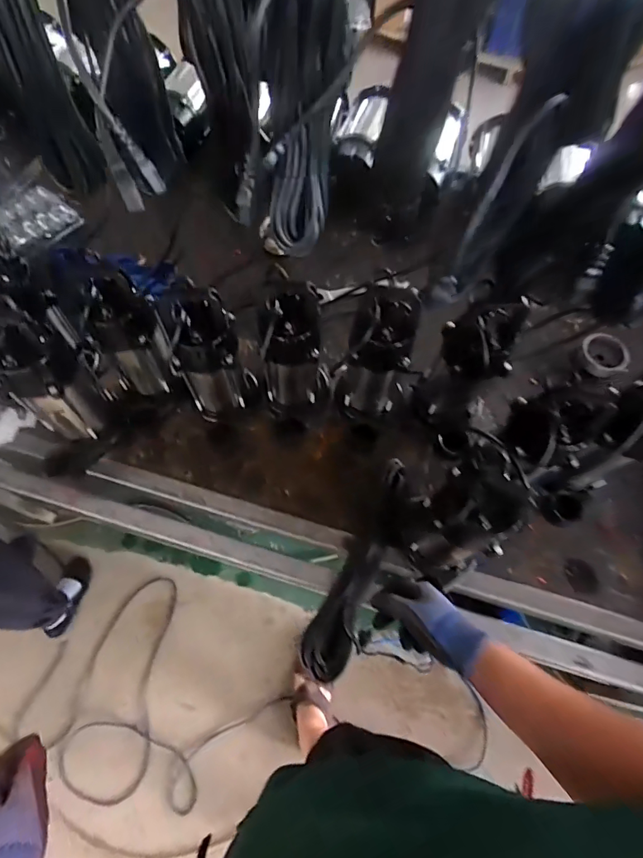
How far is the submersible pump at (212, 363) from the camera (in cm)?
68.6
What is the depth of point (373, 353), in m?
0.659
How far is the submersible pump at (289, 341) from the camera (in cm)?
71.0
